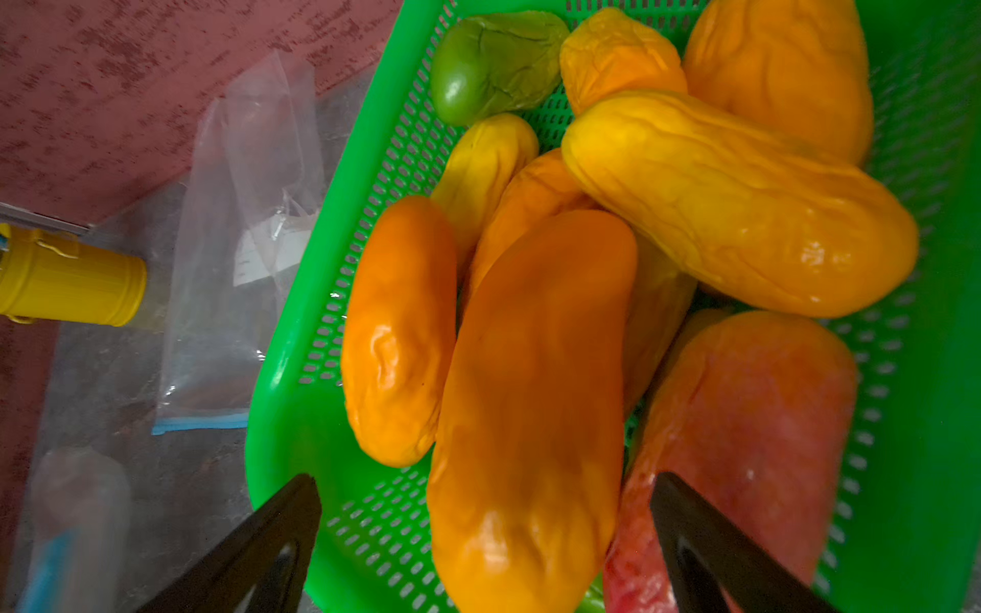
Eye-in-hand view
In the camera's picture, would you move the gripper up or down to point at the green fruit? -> Direction: up.
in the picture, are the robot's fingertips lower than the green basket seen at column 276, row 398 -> Yes.
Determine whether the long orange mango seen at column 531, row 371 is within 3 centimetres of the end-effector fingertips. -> No.
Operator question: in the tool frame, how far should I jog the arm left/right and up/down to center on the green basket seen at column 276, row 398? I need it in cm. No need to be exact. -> It's 12 centimetres left and 4 centimetres down.
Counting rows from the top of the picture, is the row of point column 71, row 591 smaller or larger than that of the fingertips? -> The row number is larger for point column 71, row 591.
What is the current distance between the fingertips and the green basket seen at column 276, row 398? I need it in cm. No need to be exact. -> I'd put it at 15 centimetres.
